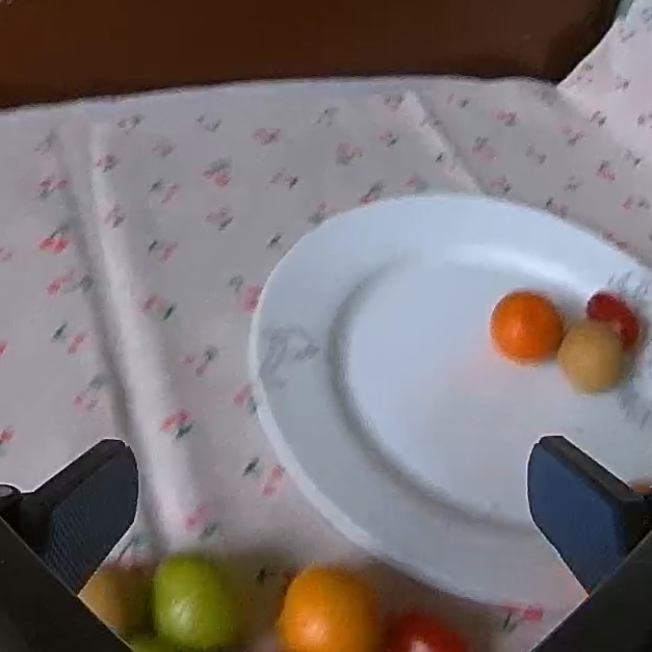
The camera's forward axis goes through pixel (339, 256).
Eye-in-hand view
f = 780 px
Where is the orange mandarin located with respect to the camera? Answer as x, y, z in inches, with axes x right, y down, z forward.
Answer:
(3.0, 1.0, 11.8)
